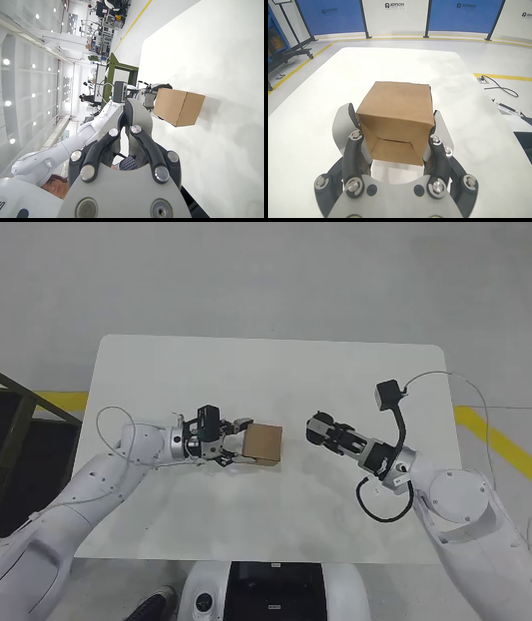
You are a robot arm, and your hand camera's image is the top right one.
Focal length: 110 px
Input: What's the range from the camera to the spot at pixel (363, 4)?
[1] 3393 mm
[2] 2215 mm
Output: [2]
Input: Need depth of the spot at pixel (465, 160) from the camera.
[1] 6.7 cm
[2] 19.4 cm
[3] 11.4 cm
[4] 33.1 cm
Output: [2]
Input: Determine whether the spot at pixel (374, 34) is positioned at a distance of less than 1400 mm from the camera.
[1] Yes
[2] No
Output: [2]
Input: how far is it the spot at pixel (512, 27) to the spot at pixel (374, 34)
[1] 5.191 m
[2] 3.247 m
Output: [2]
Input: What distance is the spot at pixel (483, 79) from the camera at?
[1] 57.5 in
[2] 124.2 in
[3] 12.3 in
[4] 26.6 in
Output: [1]
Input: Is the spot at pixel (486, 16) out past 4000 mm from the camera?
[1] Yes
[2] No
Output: [2]
